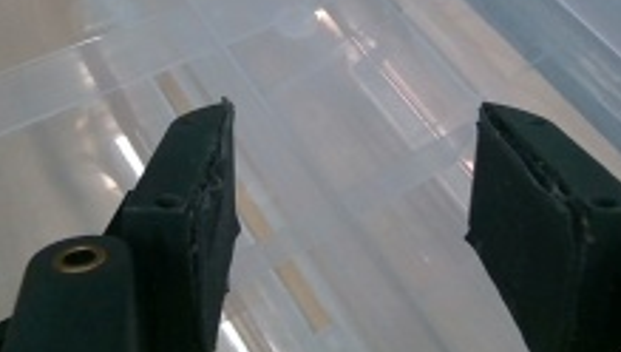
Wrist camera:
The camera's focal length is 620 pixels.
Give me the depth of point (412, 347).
29.9 centimeters
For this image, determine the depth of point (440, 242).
32.9 centimeters
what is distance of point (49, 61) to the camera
35.2 centimeters
